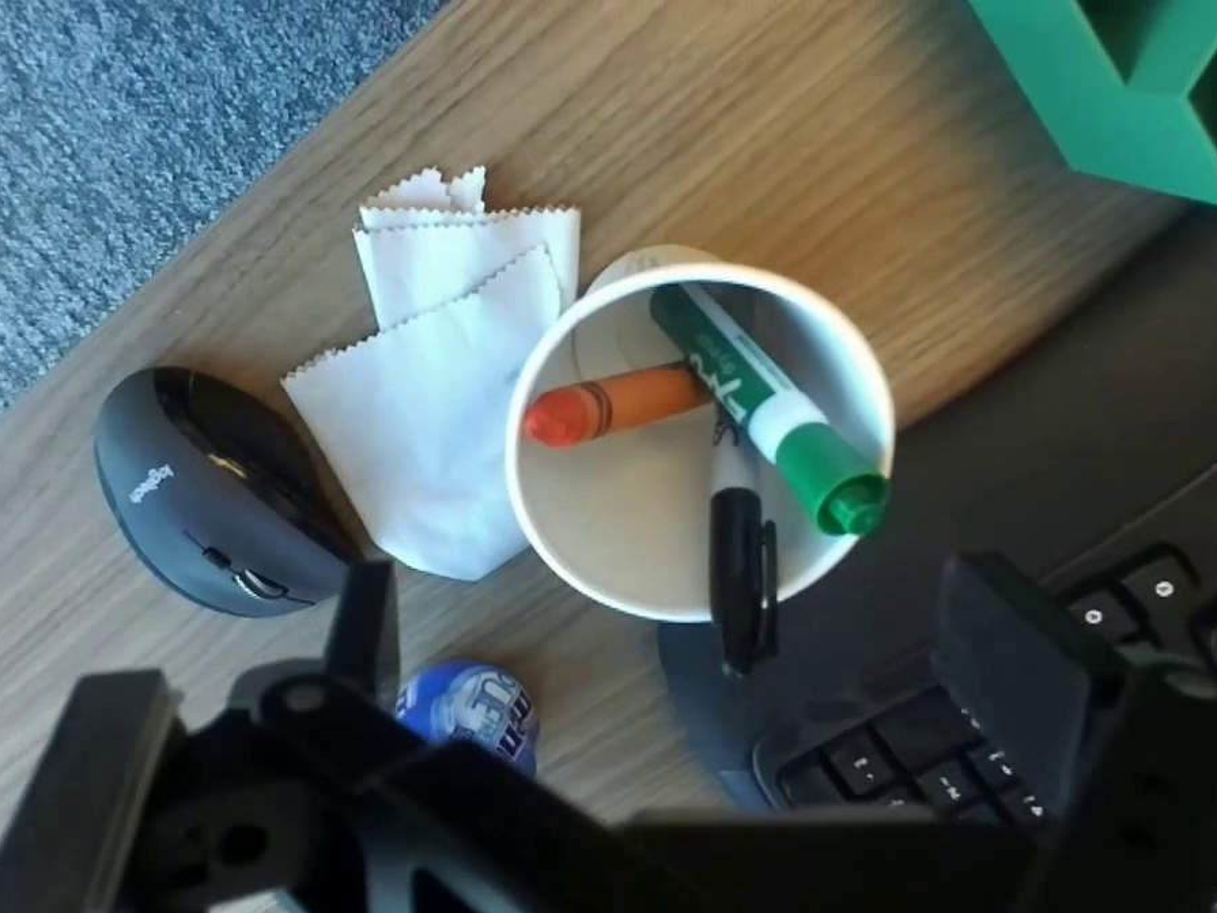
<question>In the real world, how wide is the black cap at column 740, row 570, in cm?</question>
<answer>1.6</answer>
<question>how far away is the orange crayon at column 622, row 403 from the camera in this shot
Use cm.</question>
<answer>25.4</answer>
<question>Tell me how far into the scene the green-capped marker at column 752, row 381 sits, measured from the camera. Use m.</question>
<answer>0.253</answer>
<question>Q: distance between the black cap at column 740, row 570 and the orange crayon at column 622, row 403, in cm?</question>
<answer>5.1</answer>
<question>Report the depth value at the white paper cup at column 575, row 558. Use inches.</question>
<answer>10.2</answer>
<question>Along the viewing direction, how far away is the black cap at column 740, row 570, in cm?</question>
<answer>24.4</answer>
